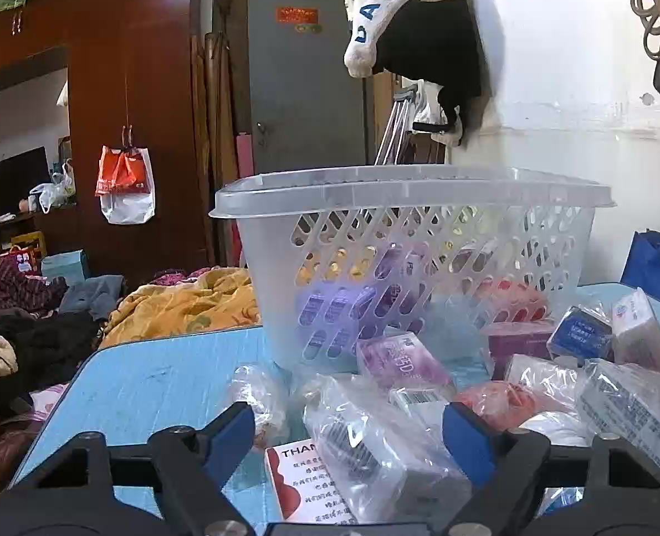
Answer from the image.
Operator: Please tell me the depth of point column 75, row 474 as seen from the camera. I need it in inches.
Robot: Looks like 2.9 inches.
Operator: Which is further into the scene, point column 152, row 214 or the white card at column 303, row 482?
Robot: That's point column 152, row 214.
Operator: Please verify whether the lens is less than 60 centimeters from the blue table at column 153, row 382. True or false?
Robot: true
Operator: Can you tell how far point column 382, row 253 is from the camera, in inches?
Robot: Looks like 9.9 inches.
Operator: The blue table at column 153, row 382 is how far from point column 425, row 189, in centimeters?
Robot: The distance is about 23.3 centimeters.
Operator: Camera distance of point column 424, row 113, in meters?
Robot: 1.454 meters, roughly.
